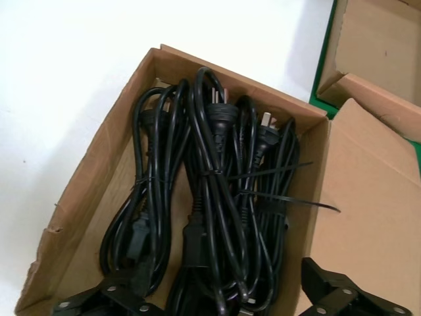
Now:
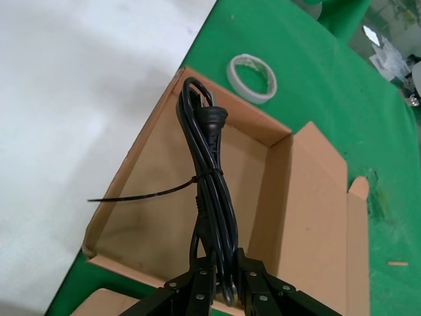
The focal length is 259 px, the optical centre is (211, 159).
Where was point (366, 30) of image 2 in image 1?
out of view
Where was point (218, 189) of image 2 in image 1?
moved
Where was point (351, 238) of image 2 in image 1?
out of view
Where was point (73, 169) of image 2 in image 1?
[292, 38]
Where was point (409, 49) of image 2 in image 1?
out of view
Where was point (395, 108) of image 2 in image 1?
out of view
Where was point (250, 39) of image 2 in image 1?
out of view
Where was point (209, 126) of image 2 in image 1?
moved
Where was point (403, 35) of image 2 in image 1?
out of view
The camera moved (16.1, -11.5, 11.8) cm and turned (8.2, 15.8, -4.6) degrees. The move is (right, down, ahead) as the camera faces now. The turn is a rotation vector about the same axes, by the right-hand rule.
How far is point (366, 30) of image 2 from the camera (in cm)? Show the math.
Same point in image 1: out of view, so can't triangulate
Depth ≈ 253.9 cm
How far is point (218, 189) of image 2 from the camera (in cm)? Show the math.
Same point in image 1: it moved, so can't triangulate
Depth ≈ 15.0 cm
